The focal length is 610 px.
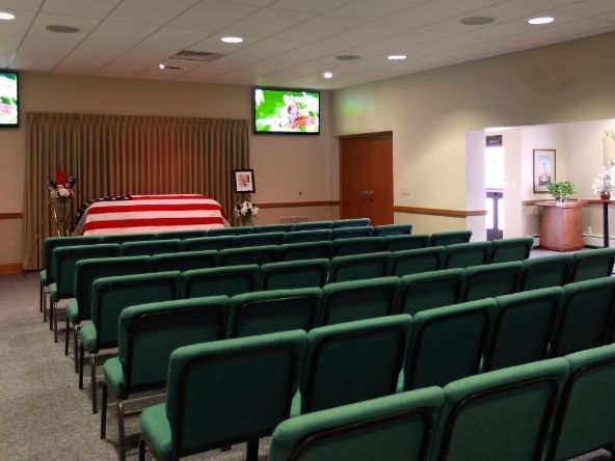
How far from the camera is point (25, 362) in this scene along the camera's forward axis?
502 cm

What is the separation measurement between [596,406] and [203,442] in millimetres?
1537

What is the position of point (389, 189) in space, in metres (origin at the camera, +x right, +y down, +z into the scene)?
(1.50, -0.75, 11.21)

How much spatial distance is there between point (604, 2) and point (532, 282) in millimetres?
3173

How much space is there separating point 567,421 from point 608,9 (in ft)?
17.4

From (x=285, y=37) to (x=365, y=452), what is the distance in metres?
6.30

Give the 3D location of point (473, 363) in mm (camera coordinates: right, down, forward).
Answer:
(849, 684, 3123)

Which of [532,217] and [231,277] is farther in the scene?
[532,217]

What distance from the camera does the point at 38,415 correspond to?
3897 millimetres

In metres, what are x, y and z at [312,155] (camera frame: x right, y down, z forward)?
(0.09, -1.50, 12.19)

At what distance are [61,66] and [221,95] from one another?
290cm

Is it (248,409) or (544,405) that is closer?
(544,405)

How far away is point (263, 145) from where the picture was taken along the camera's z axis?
11708 mm

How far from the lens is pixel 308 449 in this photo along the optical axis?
167 cm

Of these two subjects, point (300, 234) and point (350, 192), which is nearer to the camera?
point (300, 234)

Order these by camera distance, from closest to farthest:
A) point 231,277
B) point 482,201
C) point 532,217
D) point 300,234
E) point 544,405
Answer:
point 544,405 → point 231,277 → point 300,234 → point 482,201 → point 532,217

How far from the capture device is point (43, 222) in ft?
32.4

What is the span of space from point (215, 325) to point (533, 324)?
171 cm

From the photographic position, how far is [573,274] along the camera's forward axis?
4.72 m

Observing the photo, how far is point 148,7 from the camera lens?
594cm

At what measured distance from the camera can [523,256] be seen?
19.2 feet

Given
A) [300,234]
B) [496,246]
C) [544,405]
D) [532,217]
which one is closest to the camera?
[544,405]

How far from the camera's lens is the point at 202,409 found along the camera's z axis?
94.5 inches
